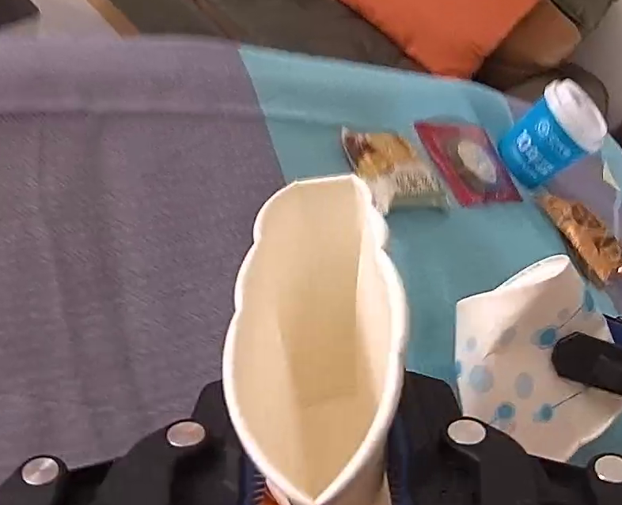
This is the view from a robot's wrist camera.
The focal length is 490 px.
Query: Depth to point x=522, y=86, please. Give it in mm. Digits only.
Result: 1060
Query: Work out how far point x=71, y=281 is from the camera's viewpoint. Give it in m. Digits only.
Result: 0.133
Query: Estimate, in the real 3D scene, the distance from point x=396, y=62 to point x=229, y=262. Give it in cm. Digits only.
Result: 94.4
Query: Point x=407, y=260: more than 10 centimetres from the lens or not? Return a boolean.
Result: True
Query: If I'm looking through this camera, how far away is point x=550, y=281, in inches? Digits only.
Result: 5.8
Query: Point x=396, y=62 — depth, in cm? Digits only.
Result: 99.0
